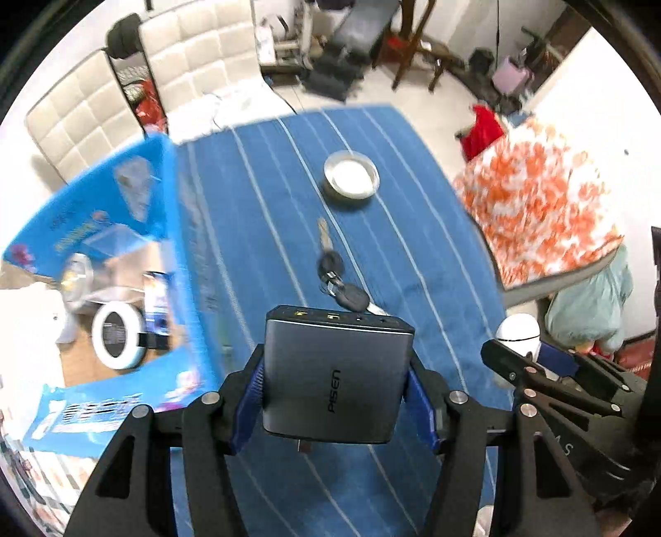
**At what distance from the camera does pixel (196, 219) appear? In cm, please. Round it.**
27 cm

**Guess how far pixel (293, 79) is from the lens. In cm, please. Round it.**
129 cm

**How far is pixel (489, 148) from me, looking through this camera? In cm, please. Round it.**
53 cm

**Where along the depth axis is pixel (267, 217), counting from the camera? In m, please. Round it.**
0.28 m

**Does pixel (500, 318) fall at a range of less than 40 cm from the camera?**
yes

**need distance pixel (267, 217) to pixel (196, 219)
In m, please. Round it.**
0.09 m

